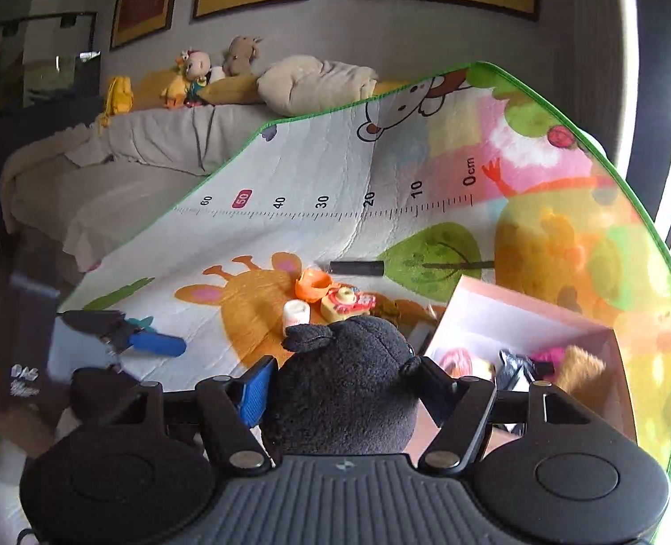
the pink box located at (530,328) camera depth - 32.0 centimetres
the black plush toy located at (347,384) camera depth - 11.4 centimetres
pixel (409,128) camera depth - 56.6 centimetres
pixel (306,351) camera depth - 12.2 centimetres
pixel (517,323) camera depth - 32.6 centimetres
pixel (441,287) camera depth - 44.9 centimetres
